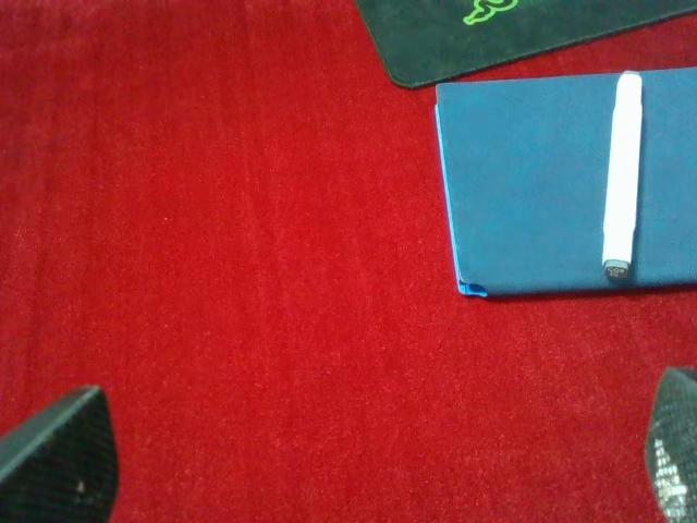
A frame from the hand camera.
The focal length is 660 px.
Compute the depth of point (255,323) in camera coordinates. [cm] It's about 38.3 centimeters away.
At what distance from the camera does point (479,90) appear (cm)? About 44.0 centimeters.
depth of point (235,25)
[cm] I'd say 49.1 centimeters.
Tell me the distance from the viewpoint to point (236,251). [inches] Estimated at 16.0 inches.
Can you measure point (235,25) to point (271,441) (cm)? Close to 30.7 centimeters.
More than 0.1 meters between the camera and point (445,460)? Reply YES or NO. YES
